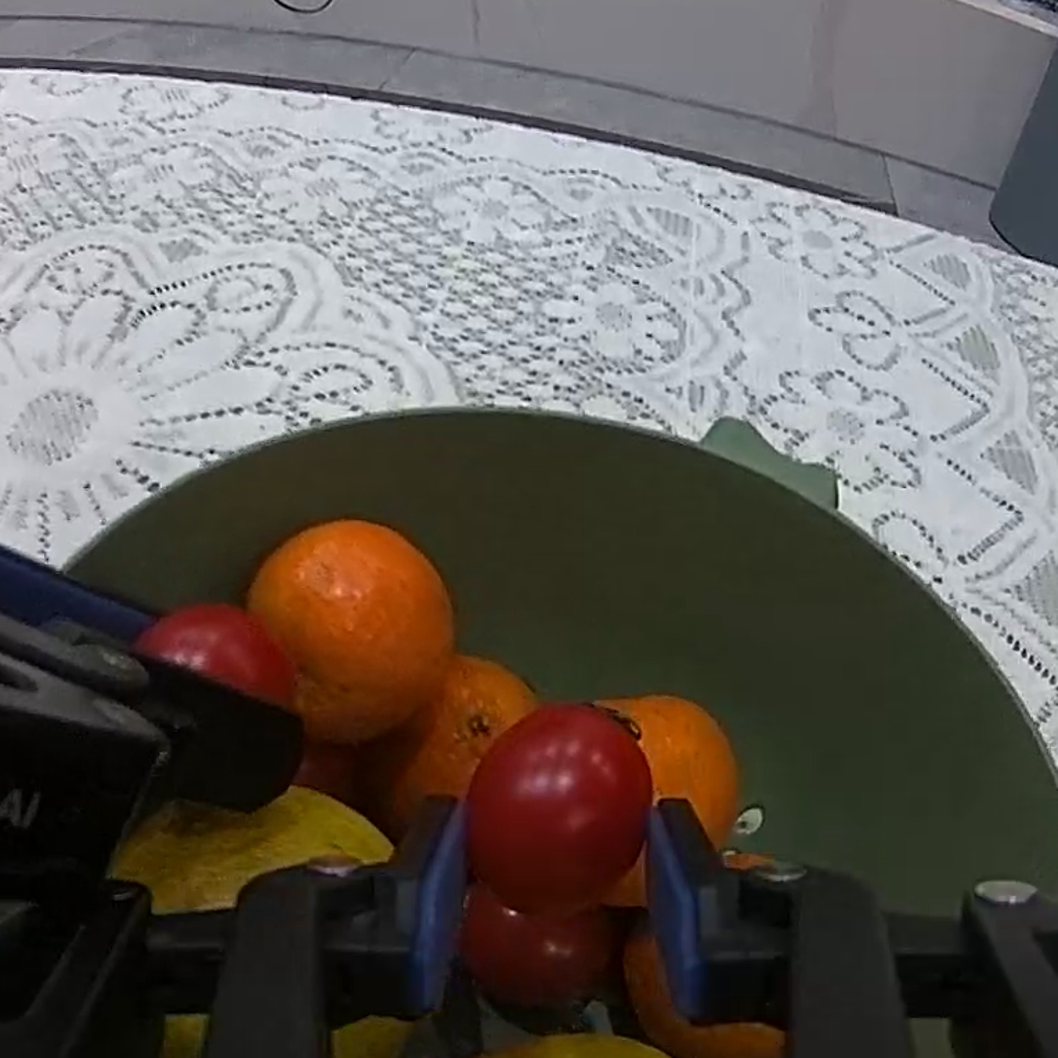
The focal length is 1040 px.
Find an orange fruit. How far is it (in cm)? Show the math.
Location: (349, 598)
Edges: (312, 527), (406, 720)
Size in pixels = √((406 - 312)² + (720 - 527)²) = 215 px
True size ≈ 4.2 cm
Depth = focal length × true size / size in pixels = 1040 × 4.2 / 215 = 20.3 cm
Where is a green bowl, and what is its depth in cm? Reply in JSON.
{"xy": [610, 560], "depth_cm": 23.3}
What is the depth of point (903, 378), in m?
0.401
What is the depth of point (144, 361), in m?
0.338
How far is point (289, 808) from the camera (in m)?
0.179
